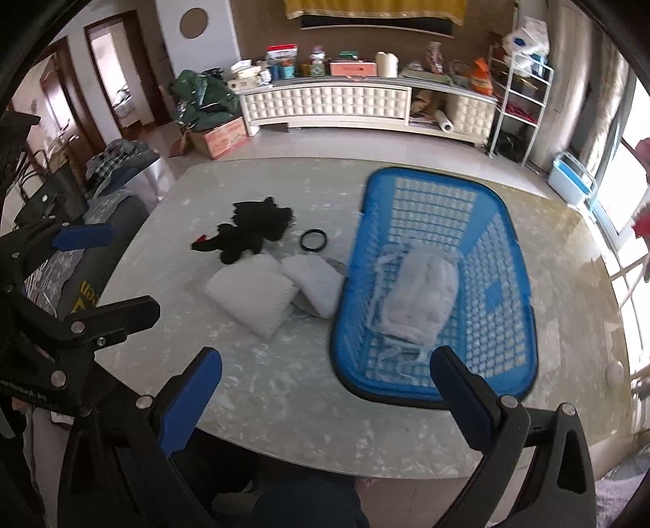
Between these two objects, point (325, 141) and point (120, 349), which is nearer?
point (120, 349)

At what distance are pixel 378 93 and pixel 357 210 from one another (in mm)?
1284

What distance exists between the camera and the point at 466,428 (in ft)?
0.219

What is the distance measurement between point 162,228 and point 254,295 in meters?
0.342

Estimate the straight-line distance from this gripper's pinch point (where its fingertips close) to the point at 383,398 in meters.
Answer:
0.061

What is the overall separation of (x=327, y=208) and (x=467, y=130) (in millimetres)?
1501

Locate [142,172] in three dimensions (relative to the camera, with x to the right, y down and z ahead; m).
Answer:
(-0.758, -0.429, 0.746)

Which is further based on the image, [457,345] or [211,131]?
[211,131]

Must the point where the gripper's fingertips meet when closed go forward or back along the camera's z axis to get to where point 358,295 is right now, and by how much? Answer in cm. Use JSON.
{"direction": "forward", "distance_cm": 8.1}

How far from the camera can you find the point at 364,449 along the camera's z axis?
23.1cm

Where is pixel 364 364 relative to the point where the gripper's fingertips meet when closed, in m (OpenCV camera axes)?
(0.043, 0.069, 0.154)

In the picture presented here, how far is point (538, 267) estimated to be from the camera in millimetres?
335

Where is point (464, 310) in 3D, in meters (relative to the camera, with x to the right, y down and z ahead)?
(0.191, 0.047, 0.306)

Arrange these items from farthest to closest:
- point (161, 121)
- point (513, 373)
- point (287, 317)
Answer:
point (161, 121) → point (287, 317) → point (513, 373)

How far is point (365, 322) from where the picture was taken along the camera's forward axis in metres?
0.305

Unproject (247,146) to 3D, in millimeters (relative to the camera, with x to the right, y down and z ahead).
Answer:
(-549, -900, 1493)

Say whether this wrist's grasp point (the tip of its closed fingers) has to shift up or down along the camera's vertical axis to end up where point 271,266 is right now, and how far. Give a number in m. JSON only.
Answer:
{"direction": "up", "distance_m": 0.051}

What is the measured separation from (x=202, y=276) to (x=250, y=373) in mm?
192

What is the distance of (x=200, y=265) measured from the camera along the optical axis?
1.310 feet

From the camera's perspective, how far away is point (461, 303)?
1.030ft

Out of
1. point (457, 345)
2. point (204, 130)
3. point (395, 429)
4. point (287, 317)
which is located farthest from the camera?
point (204, 130)

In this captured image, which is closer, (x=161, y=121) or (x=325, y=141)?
(x=325, y=141)

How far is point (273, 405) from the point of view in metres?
0.269

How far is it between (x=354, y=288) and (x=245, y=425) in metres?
0.220

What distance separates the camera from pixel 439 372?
9.5 centimetres

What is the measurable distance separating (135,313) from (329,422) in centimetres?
24.0

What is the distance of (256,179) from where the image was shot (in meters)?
0.523
